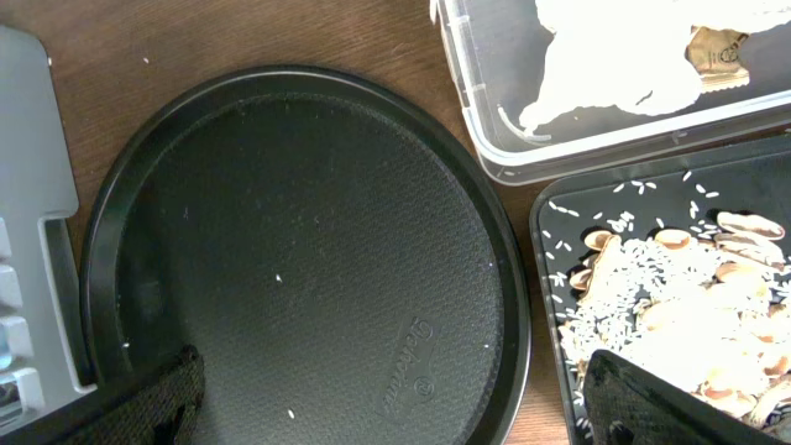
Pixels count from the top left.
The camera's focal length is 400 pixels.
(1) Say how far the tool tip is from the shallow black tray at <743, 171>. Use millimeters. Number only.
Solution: 259
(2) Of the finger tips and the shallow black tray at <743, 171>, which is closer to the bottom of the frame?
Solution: the finger tips
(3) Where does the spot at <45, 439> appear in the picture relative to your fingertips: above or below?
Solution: below
